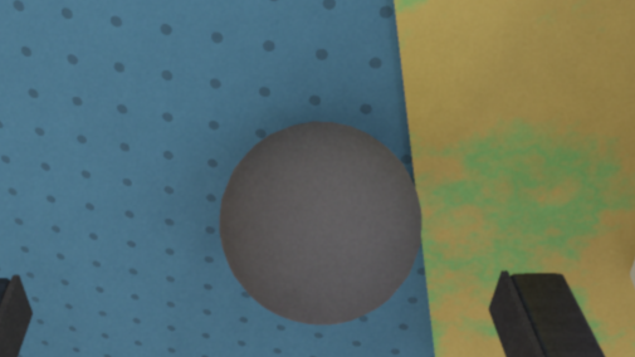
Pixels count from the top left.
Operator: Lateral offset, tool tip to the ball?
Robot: 1.1 cm to the right
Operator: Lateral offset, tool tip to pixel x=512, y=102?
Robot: 5.4 cm to the right
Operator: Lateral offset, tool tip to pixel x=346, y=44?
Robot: 1.9 cm to the right
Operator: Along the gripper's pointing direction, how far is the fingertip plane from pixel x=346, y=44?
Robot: About 3.6 cm
